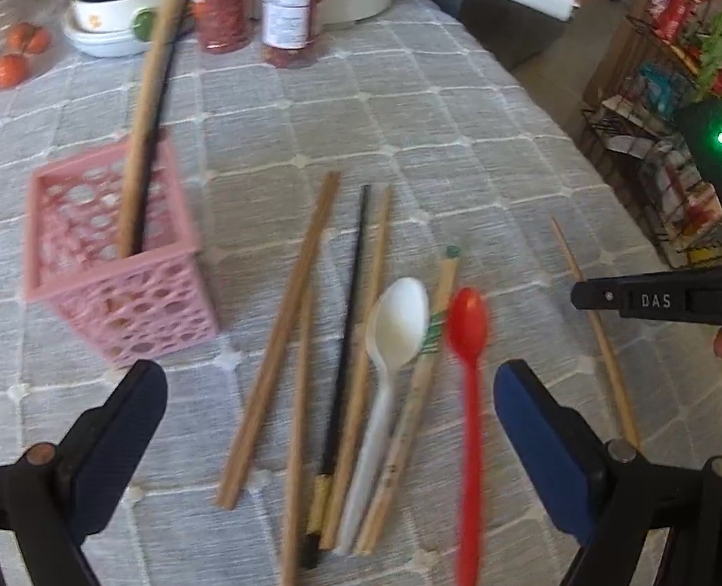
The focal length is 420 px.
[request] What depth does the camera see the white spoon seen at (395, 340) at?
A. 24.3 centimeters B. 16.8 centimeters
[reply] A.
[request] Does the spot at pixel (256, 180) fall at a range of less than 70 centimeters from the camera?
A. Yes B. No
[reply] A.
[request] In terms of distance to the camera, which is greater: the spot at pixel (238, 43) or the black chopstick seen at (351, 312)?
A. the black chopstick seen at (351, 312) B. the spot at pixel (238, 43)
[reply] B.
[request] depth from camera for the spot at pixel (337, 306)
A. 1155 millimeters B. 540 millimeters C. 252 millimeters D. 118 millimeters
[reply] C.
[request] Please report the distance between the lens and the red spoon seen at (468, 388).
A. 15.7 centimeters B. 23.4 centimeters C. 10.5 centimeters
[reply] B.
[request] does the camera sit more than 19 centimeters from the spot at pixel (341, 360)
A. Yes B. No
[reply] A.
